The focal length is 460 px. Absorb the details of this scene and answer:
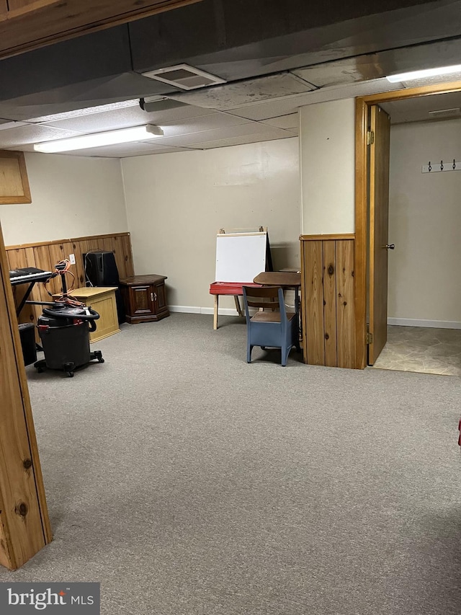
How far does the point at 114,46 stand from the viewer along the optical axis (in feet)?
4.71

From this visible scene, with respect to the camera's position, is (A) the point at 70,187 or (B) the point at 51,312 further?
(A) the point at 70,187

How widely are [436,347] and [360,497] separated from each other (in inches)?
102

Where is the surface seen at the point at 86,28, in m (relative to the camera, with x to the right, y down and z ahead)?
(-0.41, -0.80, 1.31)

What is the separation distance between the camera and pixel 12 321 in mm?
1908

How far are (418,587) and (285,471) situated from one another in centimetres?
92

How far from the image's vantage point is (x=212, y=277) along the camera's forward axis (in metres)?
6.19

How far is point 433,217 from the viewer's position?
4883 millimetres

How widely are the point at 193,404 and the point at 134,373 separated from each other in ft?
3.14

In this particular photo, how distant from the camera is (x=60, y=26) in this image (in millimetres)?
1273

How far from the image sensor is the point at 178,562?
1961mm

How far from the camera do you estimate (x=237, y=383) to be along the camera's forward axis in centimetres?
385

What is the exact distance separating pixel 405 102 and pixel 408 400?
2429 millimetres

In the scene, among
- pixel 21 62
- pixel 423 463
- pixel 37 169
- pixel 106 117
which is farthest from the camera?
pixel 37 169

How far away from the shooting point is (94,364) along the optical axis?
455cm

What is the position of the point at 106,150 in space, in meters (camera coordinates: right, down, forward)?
(-1.46, -1.86, 5.40)

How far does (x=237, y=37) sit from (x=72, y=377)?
362 centimetres

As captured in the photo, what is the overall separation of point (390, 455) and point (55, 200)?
15.3ft

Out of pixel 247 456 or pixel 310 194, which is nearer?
pixel 247 456

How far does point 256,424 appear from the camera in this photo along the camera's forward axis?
3.12 m

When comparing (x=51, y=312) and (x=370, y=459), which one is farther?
(x=51, y=312)

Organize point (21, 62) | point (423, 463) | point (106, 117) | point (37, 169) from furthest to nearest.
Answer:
point (37, 169) > point (106, 117) > point (423, 463) > point (21, 62)

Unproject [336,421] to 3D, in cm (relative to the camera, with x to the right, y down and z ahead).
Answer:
(72, 77, 310)
